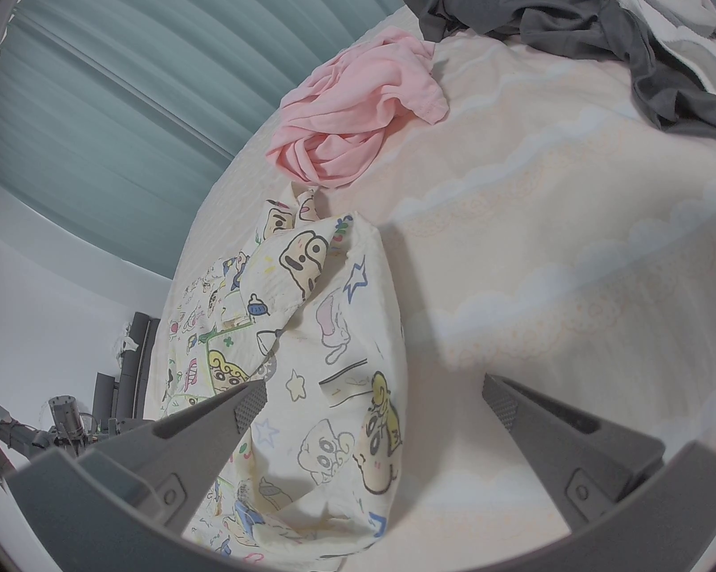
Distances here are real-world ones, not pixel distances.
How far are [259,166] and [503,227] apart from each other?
0.571 metres

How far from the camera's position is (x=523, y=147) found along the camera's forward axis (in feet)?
0.333

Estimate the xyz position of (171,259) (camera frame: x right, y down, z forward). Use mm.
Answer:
(-1804, -222, 1849)

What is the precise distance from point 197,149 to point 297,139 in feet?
4.857

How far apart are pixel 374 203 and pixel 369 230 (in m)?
0.057

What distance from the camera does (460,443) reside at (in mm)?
82

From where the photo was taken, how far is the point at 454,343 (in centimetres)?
9.9

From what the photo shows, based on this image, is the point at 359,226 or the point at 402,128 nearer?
the point at 359,226

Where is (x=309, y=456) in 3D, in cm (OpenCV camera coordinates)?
(-3.0, 10.5, 12.3)

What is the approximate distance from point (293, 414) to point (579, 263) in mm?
184

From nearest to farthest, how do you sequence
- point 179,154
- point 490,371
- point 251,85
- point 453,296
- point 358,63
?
point 490,371
point 453,296
point 358,63
point 251,85
point 179,154

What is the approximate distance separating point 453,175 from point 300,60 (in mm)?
1316

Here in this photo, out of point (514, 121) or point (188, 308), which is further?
point (188, 308)

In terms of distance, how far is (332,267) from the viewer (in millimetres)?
153

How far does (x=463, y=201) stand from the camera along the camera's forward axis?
0.120 m

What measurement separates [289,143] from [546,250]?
214 millimetres

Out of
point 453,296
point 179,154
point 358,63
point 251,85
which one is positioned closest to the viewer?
point 453,296

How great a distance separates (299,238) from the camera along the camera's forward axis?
0.454 feet

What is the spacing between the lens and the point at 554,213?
0.274 feet

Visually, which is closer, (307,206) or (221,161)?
(307,206)

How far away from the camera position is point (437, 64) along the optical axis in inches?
7.46

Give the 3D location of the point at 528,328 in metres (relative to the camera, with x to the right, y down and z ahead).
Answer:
(0.070, 0.019, 0.080)

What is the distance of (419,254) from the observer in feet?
0.419
